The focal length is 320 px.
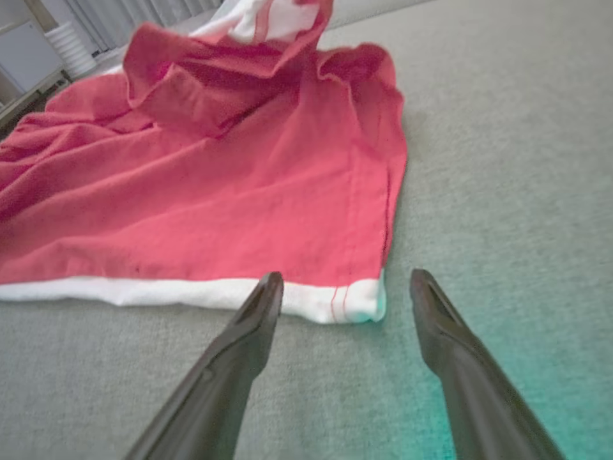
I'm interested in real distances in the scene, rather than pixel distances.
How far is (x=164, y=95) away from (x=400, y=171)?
12.4 cm

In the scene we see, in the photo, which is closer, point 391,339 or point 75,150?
point 391,339

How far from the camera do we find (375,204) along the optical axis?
136 mm

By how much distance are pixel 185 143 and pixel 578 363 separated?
20.7 cm

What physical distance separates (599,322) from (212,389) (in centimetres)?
11.9

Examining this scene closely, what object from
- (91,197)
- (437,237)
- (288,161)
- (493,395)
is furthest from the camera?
(91,197)

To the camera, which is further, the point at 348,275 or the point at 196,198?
the point at 196,198

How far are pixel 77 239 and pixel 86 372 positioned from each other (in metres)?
0.071

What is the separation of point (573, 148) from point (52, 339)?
0.869 feet

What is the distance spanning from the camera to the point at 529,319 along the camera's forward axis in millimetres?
98

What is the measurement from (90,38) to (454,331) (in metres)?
4.299

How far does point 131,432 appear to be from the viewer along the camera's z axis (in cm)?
12.3

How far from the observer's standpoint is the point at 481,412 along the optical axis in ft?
0.188

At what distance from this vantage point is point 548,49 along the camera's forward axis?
185 mm

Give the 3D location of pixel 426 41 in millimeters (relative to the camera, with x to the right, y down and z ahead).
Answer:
(91, -143, 240)

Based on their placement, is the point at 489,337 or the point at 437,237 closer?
the point at 489,337

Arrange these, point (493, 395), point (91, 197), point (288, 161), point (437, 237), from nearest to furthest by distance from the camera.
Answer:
point (493, 395)
point (437, 237)
point (288, 161)
point (91, 197)

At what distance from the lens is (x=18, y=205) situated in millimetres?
204

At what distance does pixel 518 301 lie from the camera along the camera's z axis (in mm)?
102

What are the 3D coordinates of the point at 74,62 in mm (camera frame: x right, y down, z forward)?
(-1860, -1341, 2777)

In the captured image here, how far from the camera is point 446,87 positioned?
187 mm

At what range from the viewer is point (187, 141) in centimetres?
19.0

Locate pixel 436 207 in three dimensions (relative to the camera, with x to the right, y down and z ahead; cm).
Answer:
(5.7, -1.0, 13.5)
